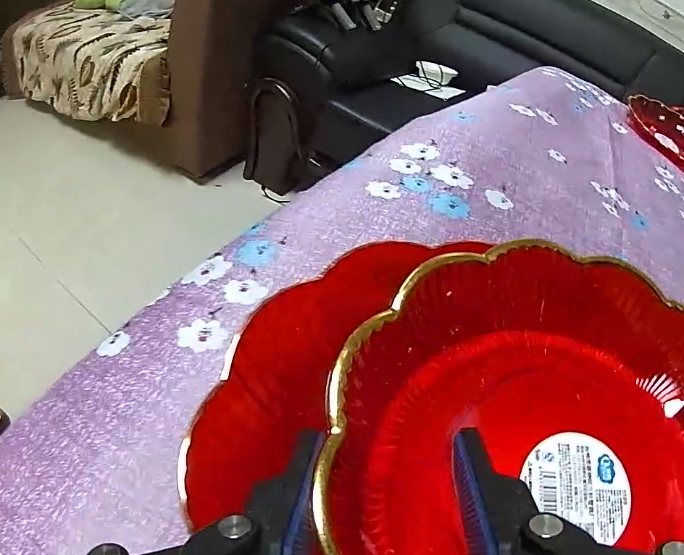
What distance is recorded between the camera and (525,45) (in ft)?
4.032

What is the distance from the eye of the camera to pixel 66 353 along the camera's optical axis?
0.964m

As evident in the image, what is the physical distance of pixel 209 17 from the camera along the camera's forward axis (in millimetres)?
980

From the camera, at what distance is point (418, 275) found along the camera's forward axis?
13.4 cm

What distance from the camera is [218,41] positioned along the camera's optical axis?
3.479 feet

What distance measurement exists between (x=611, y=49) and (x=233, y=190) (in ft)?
4.312

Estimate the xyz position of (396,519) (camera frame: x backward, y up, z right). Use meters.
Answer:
(-0.108, -0.066, 0.014)

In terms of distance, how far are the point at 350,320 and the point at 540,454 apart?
7.8 cm

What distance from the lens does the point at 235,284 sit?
0.665 ft

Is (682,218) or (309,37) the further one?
(309,37)

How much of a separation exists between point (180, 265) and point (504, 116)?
3.334 feet

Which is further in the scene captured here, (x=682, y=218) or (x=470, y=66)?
(x=470, y=66)

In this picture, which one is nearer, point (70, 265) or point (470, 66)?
point (70, 265)

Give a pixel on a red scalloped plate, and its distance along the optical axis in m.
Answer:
[539, 386], 0.142 m

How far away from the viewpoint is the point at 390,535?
0.105 metres

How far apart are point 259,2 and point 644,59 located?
1.169 meters

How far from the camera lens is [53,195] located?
1319mm

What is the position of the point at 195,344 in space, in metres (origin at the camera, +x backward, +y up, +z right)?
(-0.178, -0.027, -0.061)
